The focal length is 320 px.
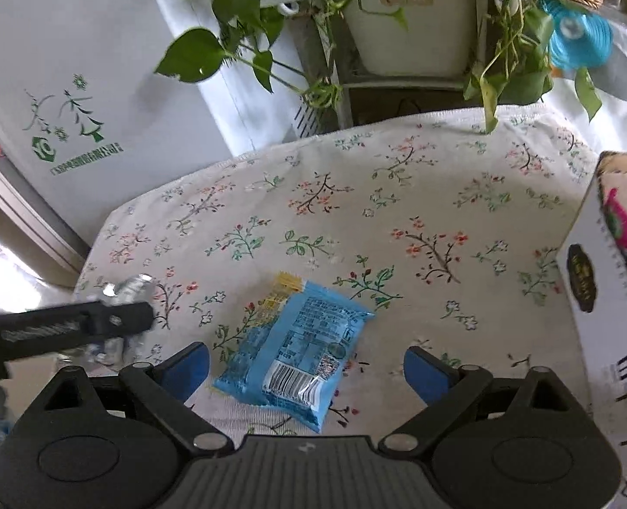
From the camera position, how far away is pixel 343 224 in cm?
23.5

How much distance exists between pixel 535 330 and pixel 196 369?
7.02 inches

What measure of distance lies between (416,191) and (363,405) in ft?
0.54

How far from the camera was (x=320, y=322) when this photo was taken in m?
0.17

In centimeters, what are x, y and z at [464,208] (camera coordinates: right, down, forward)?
(11.2, -3.5, 22.0)

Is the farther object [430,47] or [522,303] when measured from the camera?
[430,47]

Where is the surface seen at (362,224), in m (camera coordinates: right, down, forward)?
(0.036, -0.021, 0.231)

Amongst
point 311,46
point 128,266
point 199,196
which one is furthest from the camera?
point 311,46

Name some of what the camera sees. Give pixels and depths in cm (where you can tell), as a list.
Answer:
- black bar (76, 323): 11.3 cm
- foil (128, 287)
- open cardboard box (597, 300)

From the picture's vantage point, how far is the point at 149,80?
0.831 ft

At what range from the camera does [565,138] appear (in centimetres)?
24.8

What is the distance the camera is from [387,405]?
149 mm

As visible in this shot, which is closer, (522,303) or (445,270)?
(522,303)

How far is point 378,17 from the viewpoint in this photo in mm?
391

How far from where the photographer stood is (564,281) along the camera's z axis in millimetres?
157

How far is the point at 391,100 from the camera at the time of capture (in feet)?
2.19

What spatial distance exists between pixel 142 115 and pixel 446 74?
0.46 m

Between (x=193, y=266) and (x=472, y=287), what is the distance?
0.671ft
